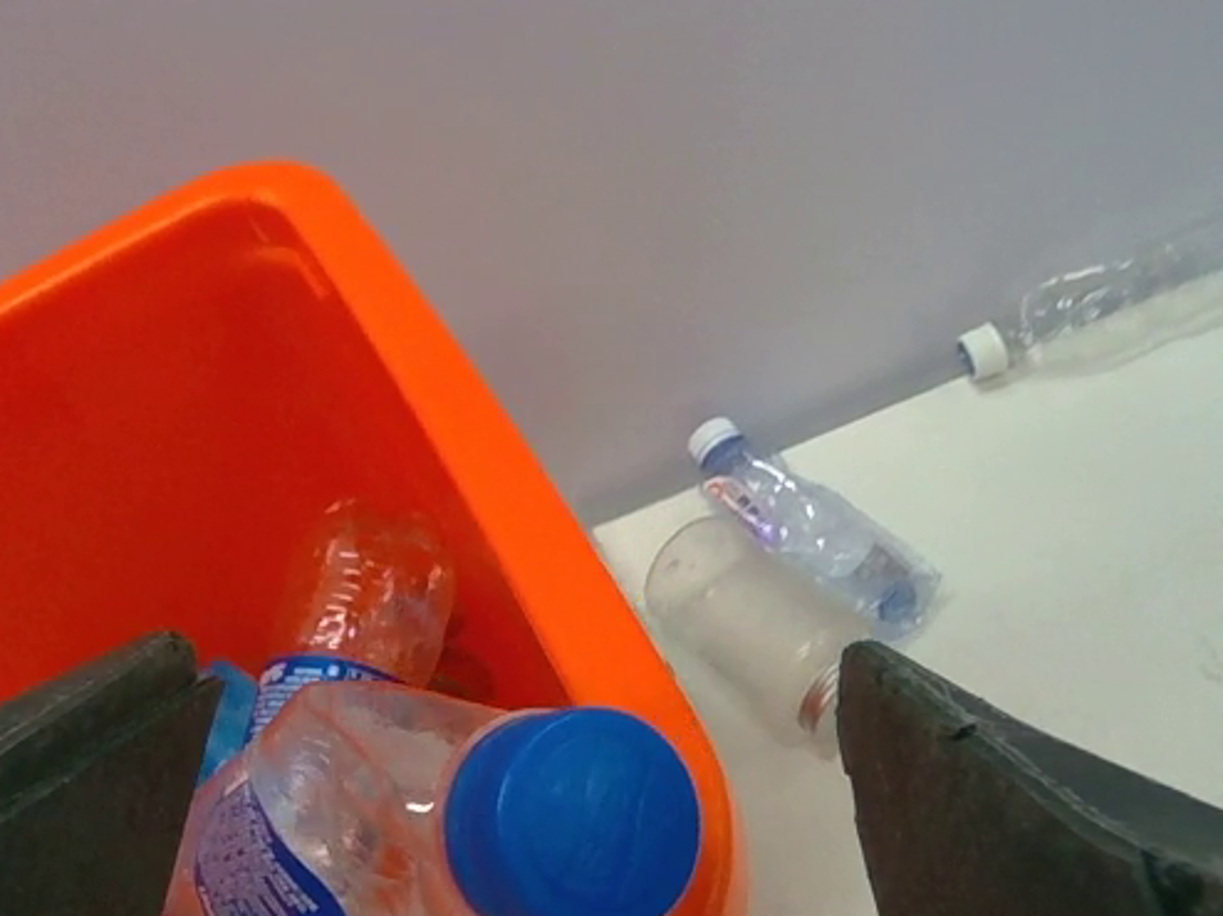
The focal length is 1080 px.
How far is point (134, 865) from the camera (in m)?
0.12
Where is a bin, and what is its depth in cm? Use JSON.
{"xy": [43, 486], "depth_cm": 37.1}
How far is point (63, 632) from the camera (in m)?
0.41
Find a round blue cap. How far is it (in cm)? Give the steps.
Position in the image: (575, 813)
Opposite edges: (444, 826), (699, 826)
Size in pixels = 699 − 444 = 255 px
Physical size ≈ 3.3 cm
Depth = focal length × physical size / size in pixels = 1080 × 3.3 / 255 = 14.0 cm
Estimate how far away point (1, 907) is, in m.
0.10
